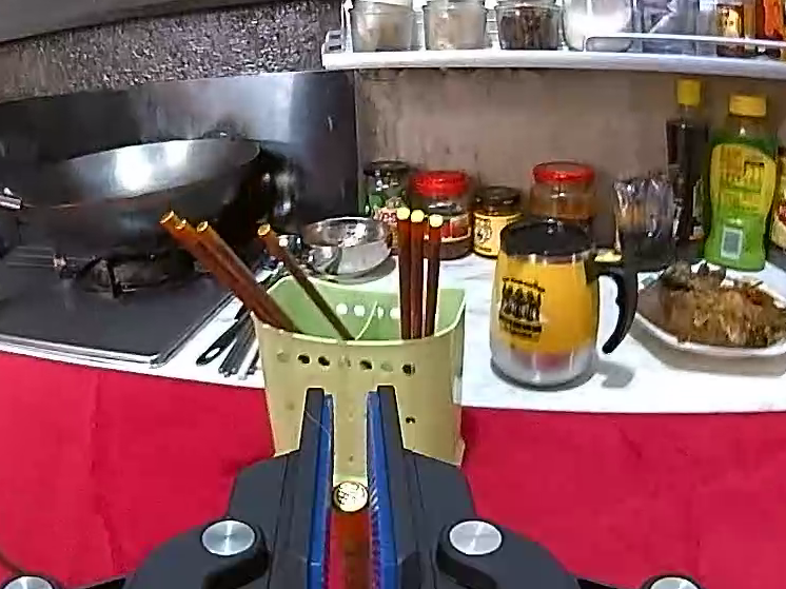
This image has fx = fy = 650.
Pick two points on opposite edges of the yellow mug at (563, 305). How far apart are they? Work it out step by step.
True span ≈ 14.7 cm
Endpoints: (558, 386), (570, 224)
Apparent span = sqrt((570 - 558)^2 + (386 - 224)^2) = 162 px
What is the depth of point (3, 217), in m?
1.042
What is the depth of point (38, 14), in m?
0.970
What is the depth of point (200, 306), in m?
0.764
